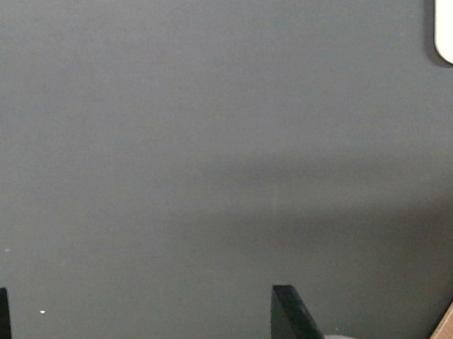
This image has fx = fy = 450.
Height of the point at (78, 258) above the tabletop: 0 mm.
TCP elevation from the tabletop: 431 mm.
